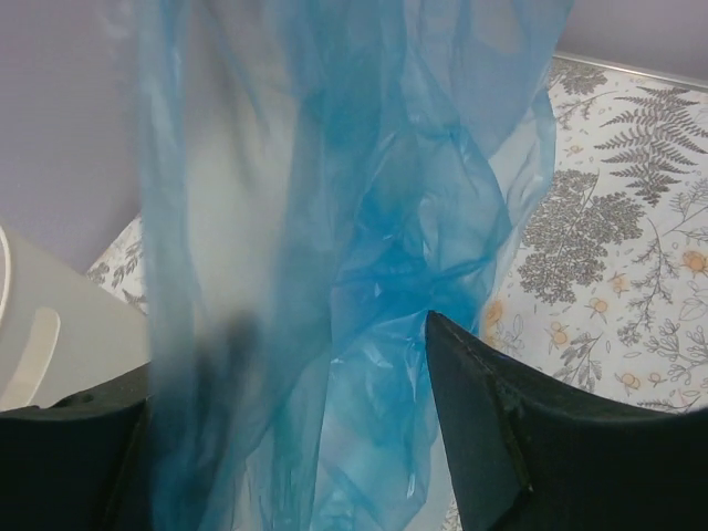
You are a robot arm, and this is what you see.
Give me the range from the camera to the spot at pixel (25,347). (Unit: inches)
9.6 in
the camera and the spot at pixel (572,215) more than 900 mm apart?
No
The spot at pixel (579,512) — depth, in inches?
2.4 in
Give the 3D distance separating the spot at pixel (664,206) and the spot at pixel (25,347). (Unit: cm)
52.9 cm
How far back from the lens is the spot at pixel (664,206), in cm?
41.3 cm
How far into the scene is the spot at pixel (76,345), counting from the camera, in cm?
28.3 cm
